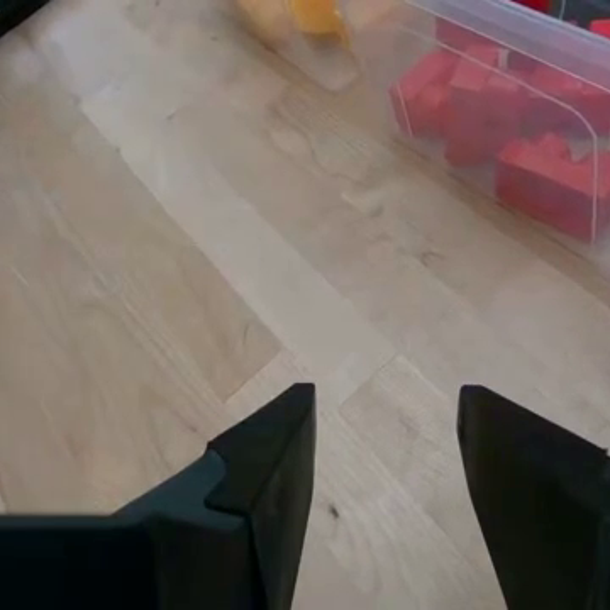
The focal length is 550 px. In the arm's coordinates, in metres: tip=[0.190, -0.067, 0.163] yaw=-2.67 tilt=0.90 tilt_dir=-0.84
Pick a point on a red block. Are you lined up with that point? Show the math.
Red block: at (560, 188)
Where the gripper would land if lowered straight down: (481, 518)
Offset right in the image ≈ 0.062 m
Offset up in the image ≈ 0.150 m
Image right, in the arm's axes = (cos(yaw), sin(yaw)) = (cos(-2.67), sin(-2.67)) = (-0.891, -0.454)
Image up, in the arm's axes = (-sin(yaw), cos(yaw)) = (0.454, -0.891)
Move = offset right × image right + offset up × image up = 0.062 × (-0.891, -0.454) + 0.150 × (0.454, -0.891) = (0.013, -0.162) m
New position = tip + move = (0.190, -0.067) + (0.013, -0.162) = (0.203, -0.229) m
Distance to move = √(0.013² + (-0.162)²) = 0.163 m
Lined up (within 0.02 m)? 0.163 ≥ 0.02, so no
